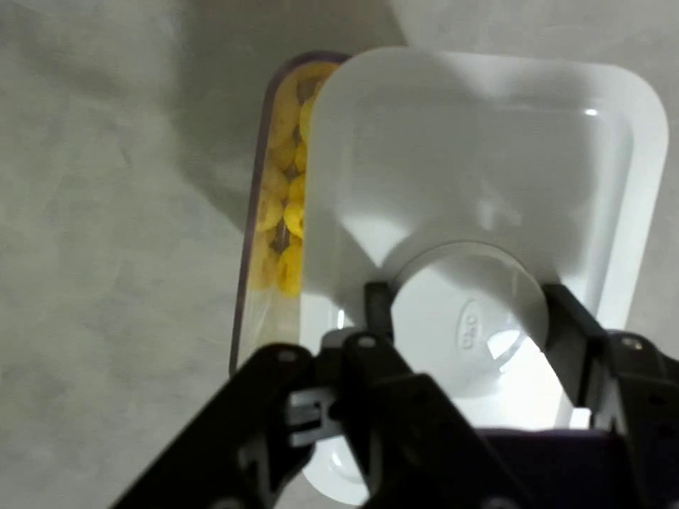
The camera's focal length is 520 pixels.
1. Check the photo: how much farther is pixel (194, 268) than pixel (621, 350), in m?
0.265
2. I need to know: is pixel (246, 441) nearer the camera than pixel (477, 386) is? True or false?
true
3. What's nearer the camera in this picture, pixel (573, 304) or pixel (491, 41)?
pixel (573, 304)
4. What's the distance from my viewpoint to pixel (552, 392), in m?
0.192
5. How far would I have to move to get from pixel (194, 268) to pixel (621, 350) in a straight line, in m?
0.315
